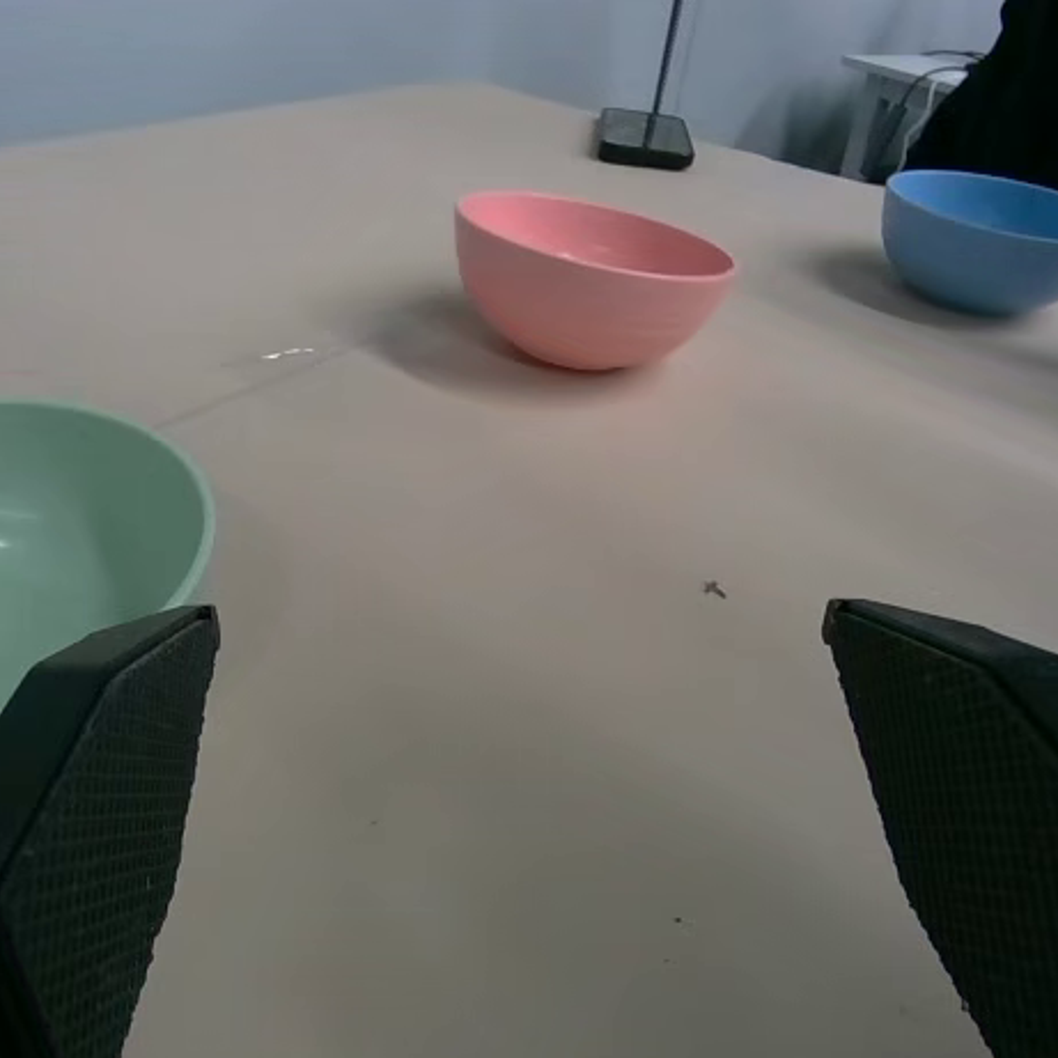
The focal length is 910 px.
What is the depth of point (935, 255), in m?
0.510
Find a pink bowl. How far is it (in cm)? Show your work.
Location: (595, 288)
Opposite edges: (457, 254), (708, 317)
Size in pixels = sqrt((708 - 457)**2 + (317 - 254)**2) = 259 px
Actual size ~ 11.1 cm
Distance from the camera = focal length * actual size / size in pixels = 910 * 11.1 / 259 = 39.0 cm
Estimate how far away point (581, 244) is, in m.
0.467
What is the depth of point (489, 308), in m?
0.398
